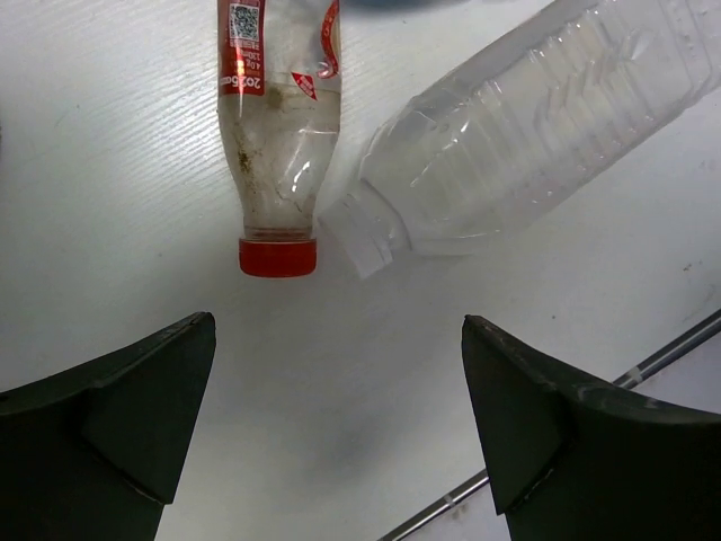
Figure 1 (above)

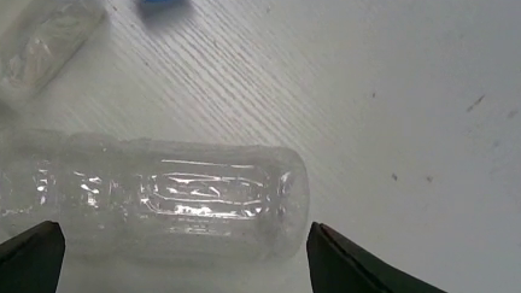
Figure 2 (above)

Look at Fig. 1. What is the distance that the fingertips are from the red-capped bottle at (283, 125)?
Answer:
108mm.
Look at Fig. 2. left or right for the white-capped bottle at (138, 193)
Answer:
Left.
